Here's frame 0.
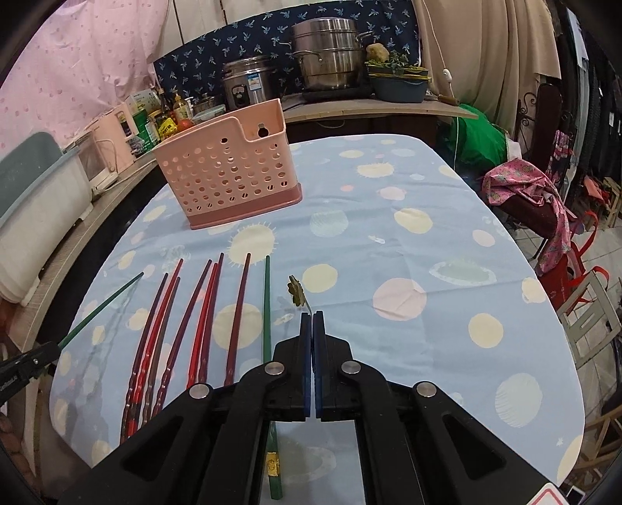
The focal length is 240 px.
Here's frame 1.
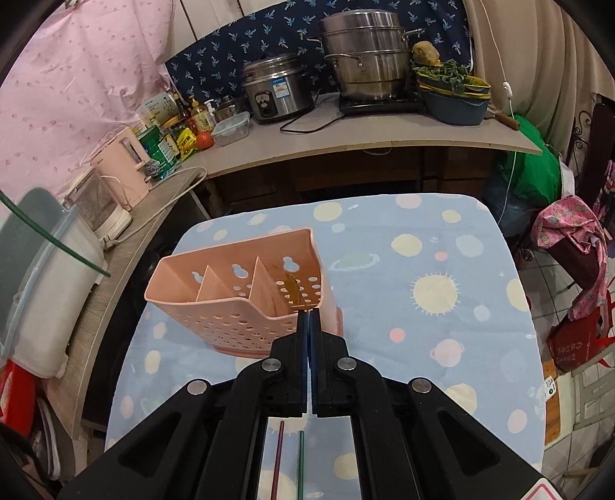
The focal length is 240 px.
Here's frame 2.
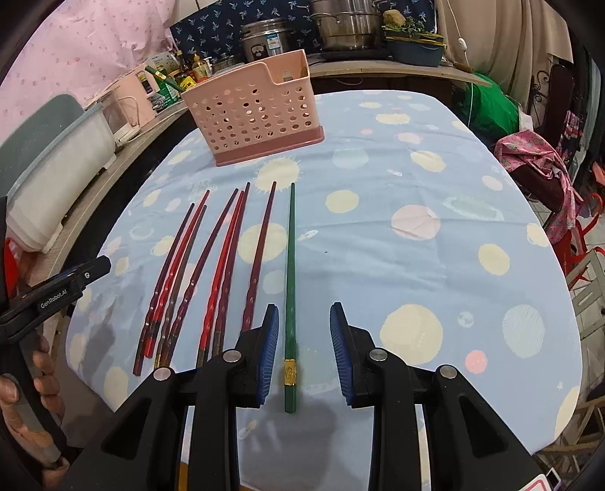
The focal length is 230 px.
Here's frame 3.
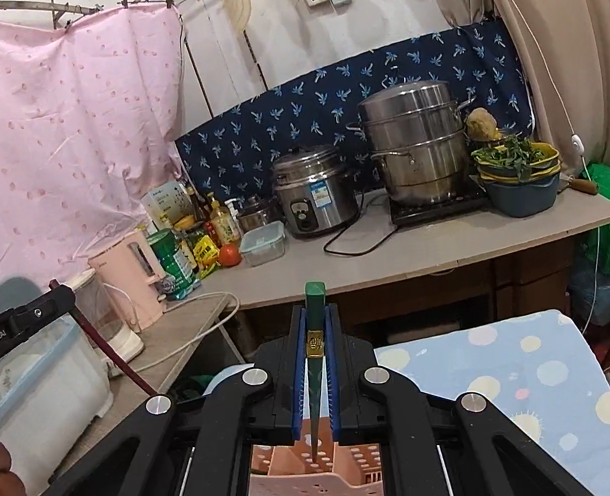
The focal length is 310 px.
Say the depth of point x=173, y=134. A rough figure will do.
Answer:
~123 centimeters.
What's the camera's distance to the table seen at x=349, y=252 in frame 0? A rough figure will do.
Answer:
~25 centimeters.
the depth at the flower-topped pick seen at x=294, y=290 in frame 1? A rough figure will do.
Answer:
~27 centimeters.
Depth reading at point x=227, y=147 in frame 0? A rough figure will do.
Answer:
~26 centimeters.
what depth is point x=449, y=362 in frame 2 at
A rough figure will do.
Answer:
~13 centimeters.
